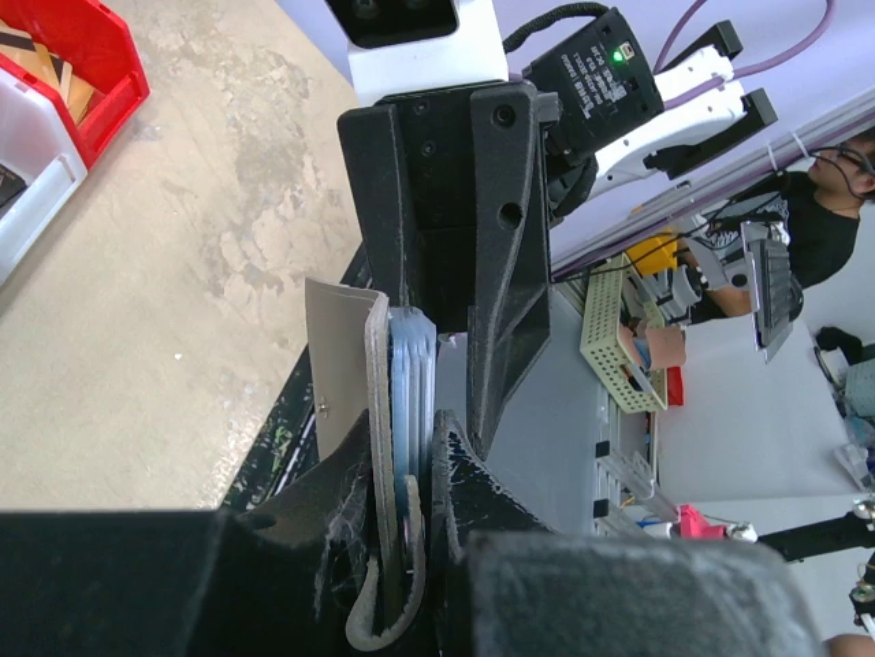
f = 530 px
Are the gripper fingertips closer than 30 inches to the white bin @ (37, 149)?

yep

